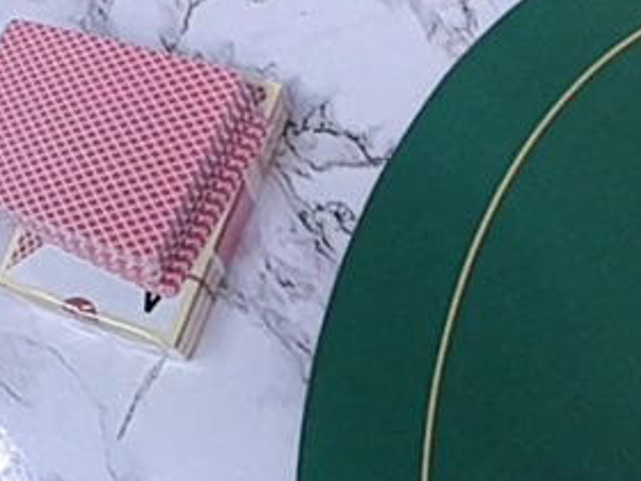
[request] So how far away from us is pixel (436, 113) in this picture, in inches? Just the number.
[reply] 10.3
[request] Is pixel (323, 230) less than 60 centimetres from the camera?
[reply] yes
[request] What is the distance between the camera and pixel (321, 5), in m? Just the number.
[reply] 0.282
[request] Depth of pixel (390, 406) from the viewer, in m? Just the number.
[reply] 0.230
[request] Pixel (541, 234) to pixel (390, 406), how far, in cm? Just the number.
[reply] 7.3
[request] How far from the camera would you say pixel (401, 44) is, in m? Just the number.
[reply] 0.274
